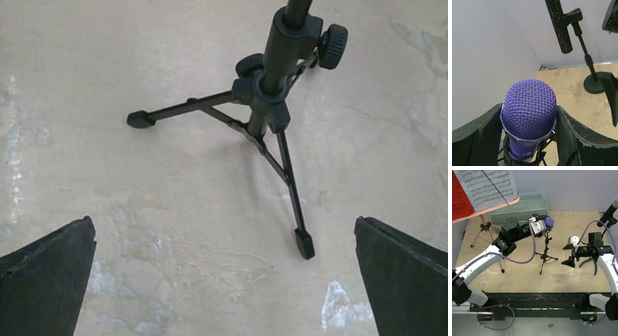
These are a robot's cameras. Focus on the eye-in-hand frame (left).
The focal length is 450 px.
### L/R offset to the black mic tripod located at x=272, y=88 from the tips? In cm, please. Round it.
Right by 3 cm

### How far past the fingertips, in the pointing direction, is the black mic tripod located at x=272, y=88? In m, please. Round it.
0.12 m

